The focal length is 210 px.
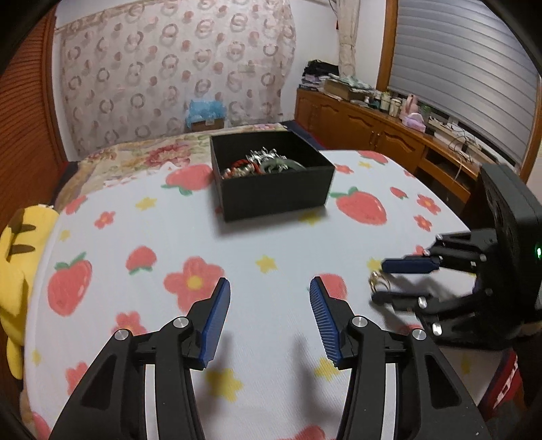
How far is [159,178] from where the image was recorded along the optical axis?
282 millimetres

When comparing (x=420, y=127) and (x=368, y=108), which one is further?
(x=368, y=108)

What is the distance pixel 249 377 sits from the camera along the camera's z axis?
118 millimetres

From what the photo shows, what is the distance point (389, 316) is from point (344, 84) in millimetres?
1778

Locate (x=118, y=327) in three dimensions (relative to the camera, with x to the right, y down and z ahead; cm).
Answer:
(-12.8, 8.2, 12.7)

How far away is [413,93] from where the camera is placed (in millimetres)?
1156

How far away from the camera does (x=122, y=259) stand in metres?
0.176

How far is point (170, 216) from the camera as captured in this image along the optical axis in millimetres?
225

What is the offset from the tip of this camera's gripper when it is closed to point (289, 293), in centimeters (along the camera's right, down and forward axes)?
(1.6, 1.9, 3.9)

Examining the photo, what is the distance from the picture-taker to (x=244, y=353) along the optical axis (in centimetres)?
13.0

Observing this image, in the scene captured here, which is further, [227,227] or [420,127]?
[420,127]

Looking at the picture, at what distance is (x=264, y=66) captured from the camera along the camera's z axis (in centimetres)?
156.1

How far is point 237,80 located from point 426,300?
2.142 m

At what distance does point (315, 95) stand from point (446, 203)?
4.983 ft

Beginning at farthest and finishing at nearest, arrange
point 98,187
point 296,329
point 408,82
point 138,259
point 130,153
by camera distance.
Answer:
1. point 408,82
2. point 130,153
3. point 98,187
4. point 138,259
5. point 296,329

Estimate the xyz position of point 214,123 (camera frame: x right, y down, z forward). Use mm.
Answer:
(-494, -949, 1624)

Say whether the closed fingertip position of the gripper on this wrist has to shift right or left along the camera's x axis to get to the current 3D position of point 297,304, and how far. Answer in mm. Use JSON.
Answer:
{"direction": "right", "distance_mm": 22}

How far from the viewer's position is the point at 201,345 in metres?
0.067

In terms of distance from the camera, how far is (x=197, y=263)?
0.601 ft

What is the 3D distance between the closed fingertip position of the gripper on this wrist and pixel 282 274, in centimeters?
5.3

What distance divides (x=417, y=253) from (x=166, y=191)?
338 millimetres

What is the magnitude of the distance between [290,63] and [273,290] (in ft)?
7.478

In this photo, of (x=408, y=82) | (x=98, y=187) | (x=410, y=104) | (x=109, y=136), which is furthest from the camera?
(x=109, y=136)

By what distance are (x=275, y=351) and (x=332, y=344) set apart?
0.251 feet

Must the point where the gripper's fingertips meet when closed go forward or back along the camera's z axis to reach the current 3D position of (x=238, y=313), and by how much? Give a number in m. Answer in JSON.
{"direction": "forward", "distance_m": 0.023}

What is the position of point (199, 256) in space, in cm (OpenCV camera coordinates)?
(-6.7, 2.5, 18.9)

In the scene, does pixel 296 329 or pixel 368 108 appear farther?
pixel 368 108
